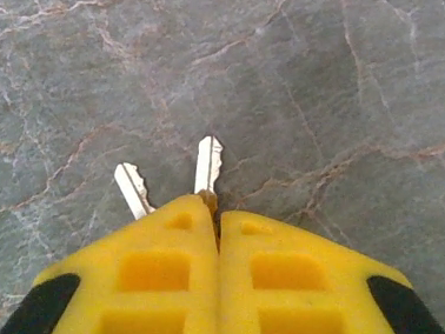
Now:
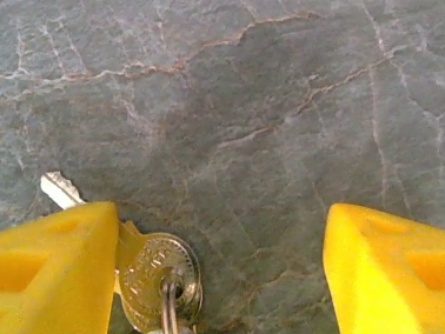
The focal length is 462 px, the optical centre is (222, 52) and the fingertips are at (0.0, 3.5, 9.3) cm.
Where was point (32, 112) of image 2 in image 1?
[13, 49]
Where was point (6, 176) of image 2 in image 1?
out of view
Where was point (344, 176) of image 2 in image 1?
[319, 81]
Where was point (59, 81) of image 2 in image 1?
[36, 17]
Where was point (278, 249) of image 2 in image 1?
[260, 159]
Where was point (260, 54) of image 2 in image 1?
out of view
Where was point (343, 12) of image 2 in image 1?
out of view
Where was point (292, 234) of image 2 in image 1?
[273, 143]
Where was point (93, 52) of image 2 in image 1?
out of view
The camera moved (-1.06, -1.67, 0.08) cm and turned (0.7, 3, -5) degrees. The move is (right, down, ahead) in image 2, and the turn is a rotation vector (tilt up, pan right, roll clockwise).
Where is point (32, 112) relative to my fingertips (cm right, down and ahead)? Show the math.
Match in image 1: (13, 49)
Lens distortion: small
Corrected for the turn = (13, 49) rotated by (-0.7, -3, 5) degrees = (-16, 35)
Shift in y = 35 - 112 = -77 px
Pixels from centre = 35 - 52 = -17 px
Depth = (focal length × move down - pixels from centre × move ahead) / shift = (462 × (-1.67) - (-17) × 0.08) / (-77) = (-771.54 - (-1.36)) / (-77) = -770.18 / (-77) = 10.0 cm
Right of the camera = (x - centre x) × depth / focal length = (32 - 222) × 10.0 / 462 = -4.1 cm
Down from the camera = (y - centre y) × depth / focal length = (112 - 52) × 10.0 / 462 = 1.3 cm
Offset = (right, down, depth) - fingertips = (-4.1, 1.3, 10.0) - (0.0, 3.5, 9.3) = (-4.1, -2.2, 0.7) cm
Between the fingers? no
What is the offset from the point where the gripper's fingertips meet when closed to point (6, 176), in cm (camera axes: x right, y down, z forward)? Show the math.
Match in image 1: out of view, so can't triangulate
Estimated depth ≈ 9.9 cm
Right of the camera = (x - centre x) × depth / focal length = (6 - 222) × 9.9 / 462 = -4.6 cm
Down from the camera = (y - centre y) × depth / focal length = (176 - 52) × 9.9 / 462 = 2.7 cm
Offset = (right, down, depth) - fingertips = (-4.6, 2.7, 9.9) - (0.0, 3.5, 9.3) = (-4.6, -0.8, 0.6) cm
Between the fingers? maybe
